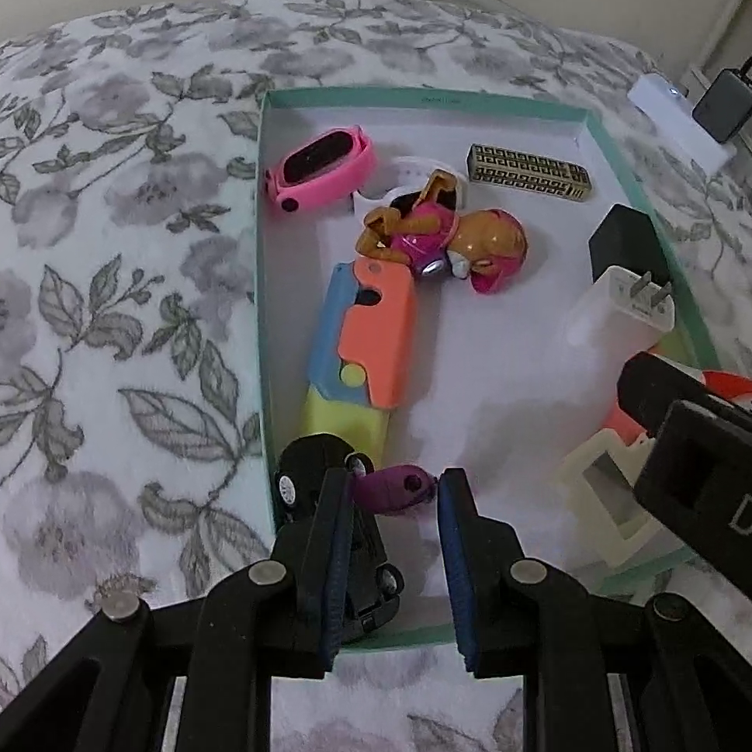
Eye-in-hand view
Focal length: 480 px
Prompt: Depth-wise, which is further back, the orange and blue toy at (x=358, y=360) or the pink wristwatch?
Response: pink wristwatch

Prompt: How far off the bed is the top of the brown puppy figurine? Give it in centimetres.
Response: 4

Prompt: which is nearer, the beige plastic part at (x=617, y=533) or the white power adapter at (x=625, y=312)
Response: beige plastic part

